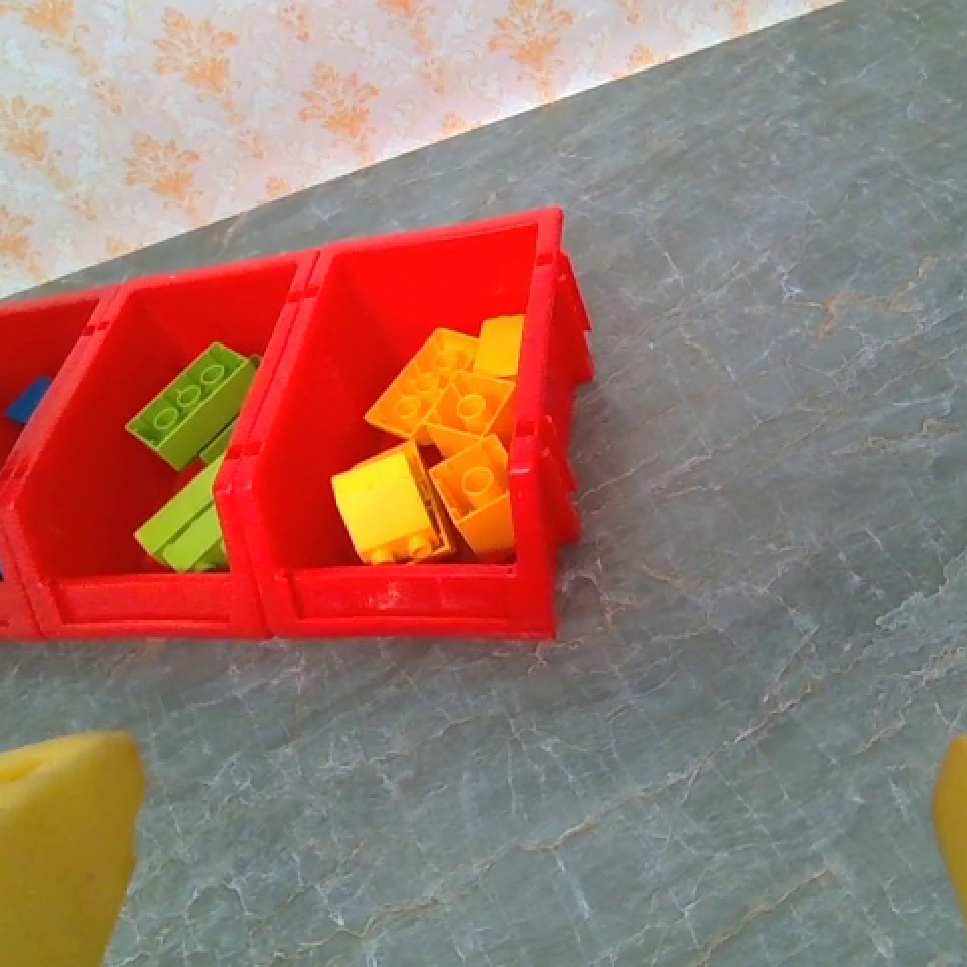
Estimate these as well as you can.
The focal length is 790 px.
Is the red tray at (383, 291) inside 210mm of the manipulator's finger tips? -> No
The orange-yellow studded plastic brick at (446, 353) sits on which side of the fingers, left or right? Reply in plain English. -> Hmm, left.
From the tips of the fingers, how far forward along the approach axis is the orange-yellow studded plastic brick at (446, 353)? Reply in plain English. -> Looks like 313mm.
